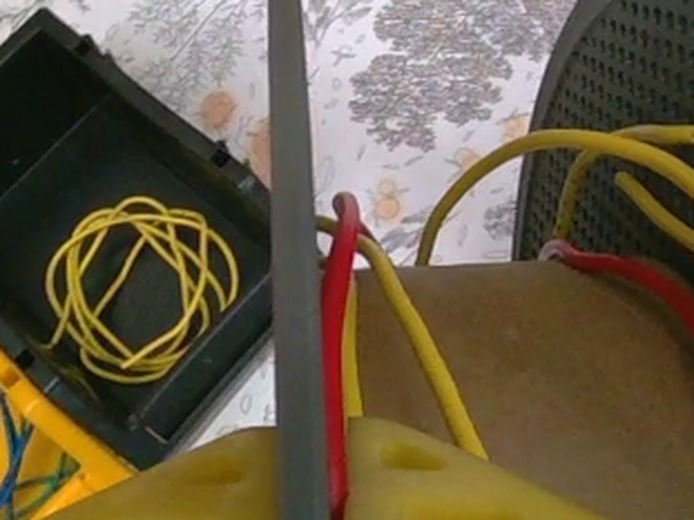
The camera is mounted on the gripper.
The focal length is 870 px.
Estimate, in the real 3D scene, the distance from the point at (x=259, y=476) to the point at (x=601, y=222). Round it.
11 centimetres
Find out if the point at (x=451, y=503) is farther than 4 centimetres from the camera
yes
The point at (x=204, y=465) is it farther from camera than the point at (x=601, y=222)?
no
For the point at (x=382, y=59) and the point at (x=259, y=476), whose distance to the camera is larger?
the point at (x=382, y=59)
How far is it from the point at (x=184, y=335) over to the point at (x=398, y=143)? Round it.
14 centimetres
